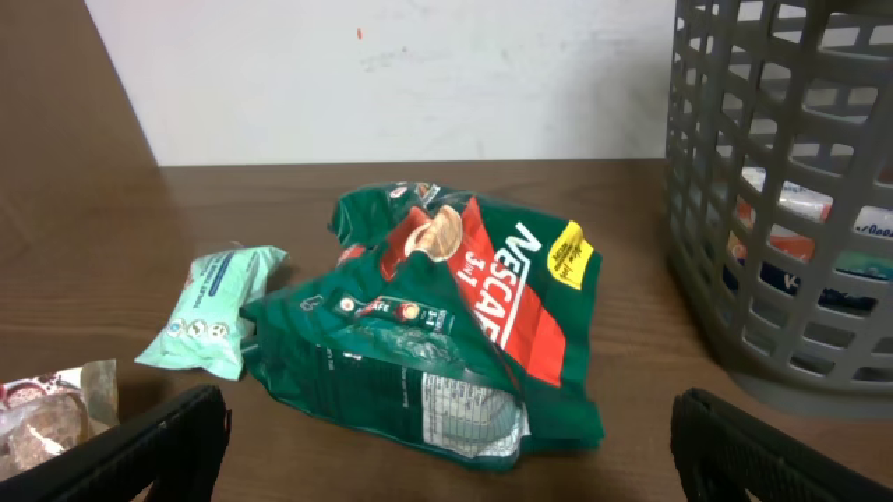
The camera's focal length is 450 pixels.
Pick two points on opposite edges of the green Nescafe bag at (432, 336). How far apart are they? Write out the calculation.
True size ≈ 17.6 cm
Edges: (402, 442), (473, 194)
Size in pixels = √((473 - 402)² + (442 - 194)²) = 258 px
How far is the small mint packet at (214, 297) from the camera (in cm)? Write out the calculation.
True size ≈ 10.0 cm
Edges: (187, 368), (234, 249)
Size in pixels = √((234 - 187)² + (368 - 249)²) = 128 px
Depth = focal length × true size / size in pixels = 450 × 10.0 / 128 = 35.2 cm
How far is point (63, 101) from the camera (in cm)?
54.6
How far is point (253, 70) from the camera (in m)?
0.587
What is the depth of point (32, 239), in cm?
52.1
